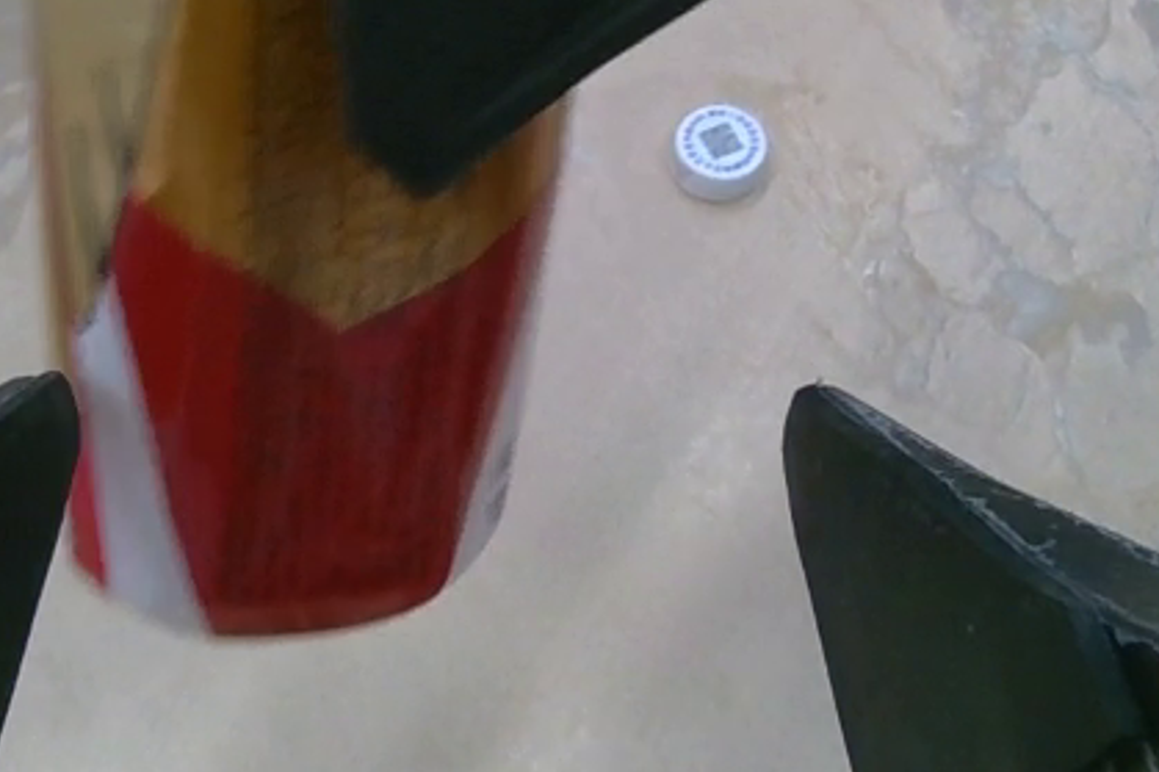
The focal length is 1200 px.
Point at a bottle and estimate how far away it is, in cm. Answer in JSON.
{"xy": [294, 302], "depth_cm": 13.7}
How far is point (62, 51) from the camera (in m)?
0.131
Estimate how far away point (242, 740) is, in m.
0.313
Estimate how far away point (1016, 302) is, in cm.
36.3
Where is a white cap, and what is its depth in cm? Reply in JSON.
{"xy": [717, 139], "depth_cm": 38.6}
